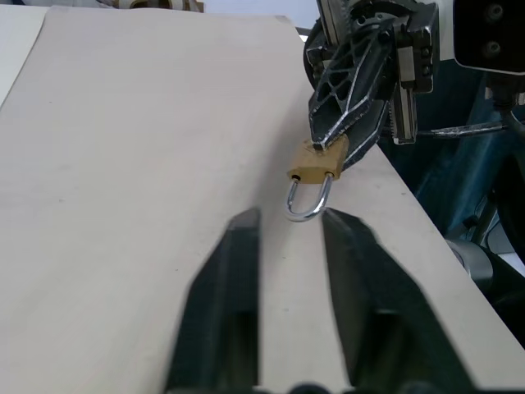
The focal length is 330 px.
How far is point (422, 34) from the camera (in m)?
0.14
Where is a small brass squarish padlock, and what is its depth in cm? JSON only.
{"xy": [314, 167], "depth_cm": 12.8}
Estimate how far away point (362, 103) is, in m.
0.13
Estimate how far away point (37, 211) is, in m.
0.24
